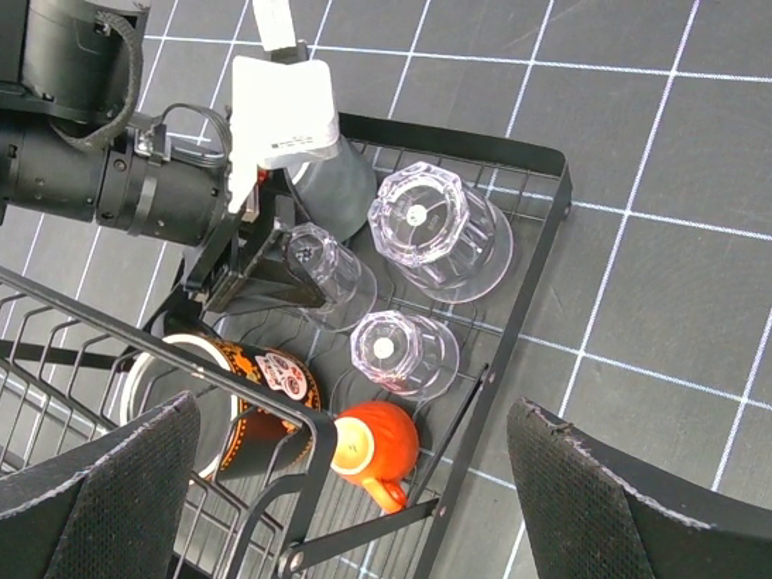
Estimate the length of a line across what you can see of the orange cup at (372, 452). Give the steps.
Actual size ≈ 6.2 cm
Opposite edges: (364, 487), (385, 402)
Apparent size = sqrt((385 - 364)^2 + (487 - 402)^2) = 88 px
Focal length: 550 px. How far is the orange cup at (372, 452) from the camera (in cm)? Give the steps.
Depth = focal length * actual size / apparent size = 550 * 6.2 / 88 = 38.8 cm
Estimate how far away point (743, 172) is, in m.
0.373
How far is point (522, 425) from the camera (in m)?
0.135
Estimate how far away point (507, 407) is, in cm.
41.6
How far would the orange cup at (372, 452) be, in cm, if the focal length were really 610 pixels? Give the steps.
Depth = focal length * actual size / apparent size = 610 * 6.2 / 88 = 43.0 cm
